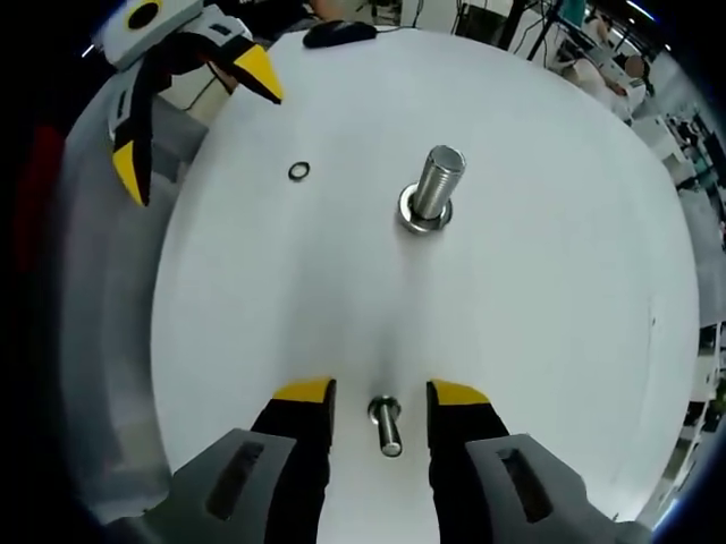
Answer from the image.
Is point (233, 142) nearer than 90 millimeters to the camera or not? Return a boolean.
false

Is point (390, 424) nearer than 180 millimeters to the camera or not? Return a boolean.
true

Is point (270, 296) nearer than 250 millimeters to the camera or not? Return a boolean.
true

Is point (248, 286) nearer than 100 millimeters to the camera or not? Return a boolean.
false

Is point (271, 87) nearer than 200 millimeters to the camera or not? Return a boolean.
true

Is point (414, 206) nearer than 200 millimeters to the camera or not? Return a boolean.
true

